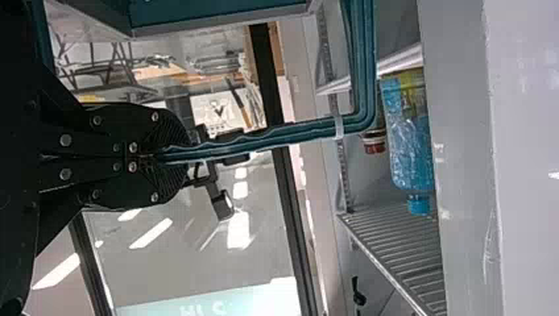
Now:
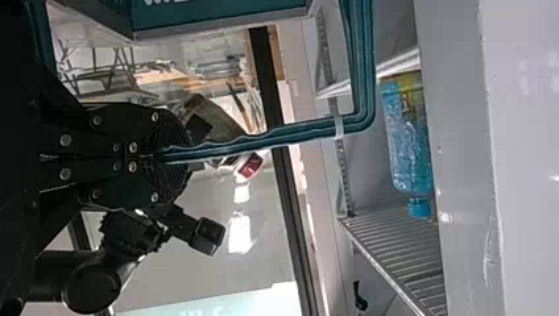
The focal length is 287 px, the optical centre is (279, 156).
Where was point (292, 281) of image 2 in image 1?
[291, 276]
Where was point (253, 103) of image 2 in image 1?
[252, 99]
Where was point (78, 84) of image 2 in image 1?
[76, 79]
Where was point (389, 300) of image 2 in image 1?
[388, 296]
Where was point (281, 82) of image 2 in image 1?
[281, 77]
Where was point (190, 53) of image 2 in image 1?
[189, 48]
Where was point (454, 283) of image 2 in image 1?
[453, 280]
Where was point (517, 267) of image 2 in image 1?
[516, 264]
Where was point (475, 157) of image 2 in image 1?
[476, 155]
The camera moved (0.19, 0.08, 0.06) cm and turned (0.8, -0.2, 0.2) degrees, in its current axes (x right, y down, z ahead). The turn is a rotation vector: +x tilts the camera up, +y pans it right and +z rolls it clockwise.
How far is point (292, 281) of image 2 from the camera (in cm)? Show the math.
Match in image 1: (291, 276)
Lens distortion: small
Without the rotation = (291, 276) rotated by (-0.8, 0.2, -0.2) degrees = (293, 281)
Shift in x = 293 − 292 = 1 px, too small to triangulate
Depth by eye ≈ 73.8 cm
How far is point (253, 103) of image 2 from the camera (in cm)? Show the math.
Match in image 1: (252, 99)
Lens distortion: small
Without the rotation = (252, 99) rotated by (-0.8, 0.2, -0.2) degrees = (253, 103)
Shift in x = 253 − 253 = 0 px, too small to triangulate
Depth by eye ≈ 70.3 cm
